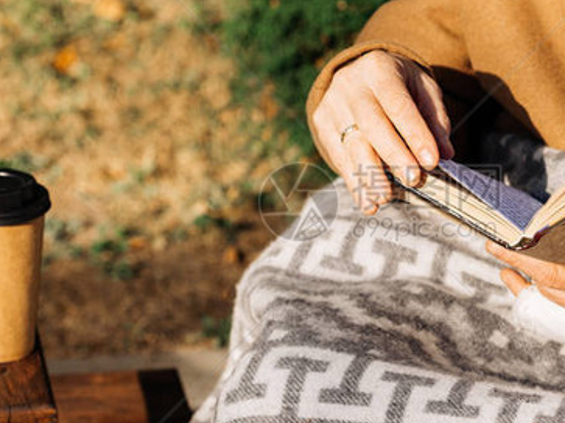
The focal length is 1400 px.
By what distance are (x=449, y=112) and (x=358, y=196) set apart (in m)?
0.41

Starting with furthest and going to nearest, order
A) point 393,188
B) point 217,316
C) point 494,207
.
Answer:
point 217,316, point 393,188, point 494,207

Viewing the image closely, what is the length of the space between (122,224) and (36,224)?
2365 mm

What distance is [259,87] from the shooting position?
15.1 ft

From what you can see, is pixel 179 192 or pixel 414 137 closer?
pixel 414 137

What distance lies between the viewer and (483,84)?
277 centimetres

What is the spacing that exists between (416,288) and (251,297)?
0.29 m

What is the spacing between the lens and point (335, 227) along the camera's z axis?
2.54 metres

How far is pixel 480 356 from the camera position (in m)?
2.36

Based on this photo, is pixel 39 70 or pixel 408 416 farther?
pixel 39 70

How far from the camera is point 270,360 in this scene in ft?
7.19

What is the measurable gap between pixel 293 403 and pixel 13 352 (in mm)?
472

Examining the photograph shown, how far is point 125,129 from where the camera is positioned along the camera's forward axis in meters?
4.93

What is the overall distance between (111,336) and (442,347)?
1.87m

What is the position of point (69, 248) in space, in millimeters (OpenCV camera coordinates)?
(-660, 113, 4414)

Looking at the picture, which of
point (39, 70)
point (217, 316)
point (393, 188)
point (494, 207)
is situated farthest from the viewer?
point (39, 70)

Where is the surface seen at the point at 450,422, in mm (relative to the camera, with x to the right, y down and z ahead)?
(245, 308, 2036)

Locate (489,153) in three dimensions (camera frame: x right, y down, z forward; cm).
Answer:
(41, -12, 277)

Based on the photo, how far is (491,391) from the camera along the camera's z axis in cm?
208

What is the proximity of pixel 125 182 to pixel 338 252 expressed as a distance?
2281mm

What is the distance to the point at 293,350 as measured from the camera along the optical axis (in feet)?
7.19

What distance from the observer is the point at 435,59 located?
2.78 m
